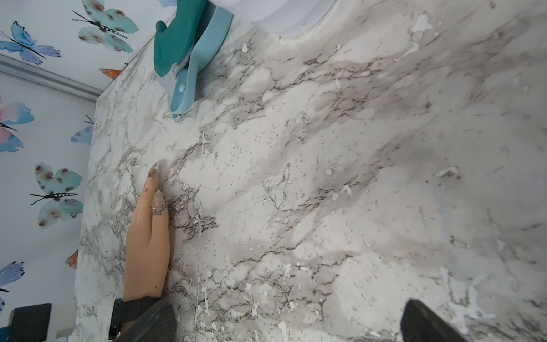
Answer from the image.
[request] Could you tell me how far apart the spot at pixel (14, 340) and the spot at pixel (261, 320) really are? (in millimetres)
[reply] About 209 millimeters.
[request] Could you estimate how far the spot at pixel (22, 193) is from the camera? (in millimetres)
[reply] About 594 millimeters.
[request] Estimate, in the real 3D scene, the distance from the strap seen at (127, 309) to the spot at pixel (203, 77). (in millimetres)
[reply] About 277 millimeters.
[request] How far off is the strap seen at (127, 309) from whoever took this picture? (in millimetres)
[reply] About 269 millimeters.
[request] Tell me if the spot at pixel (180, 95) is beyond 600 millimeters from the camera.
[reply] No.
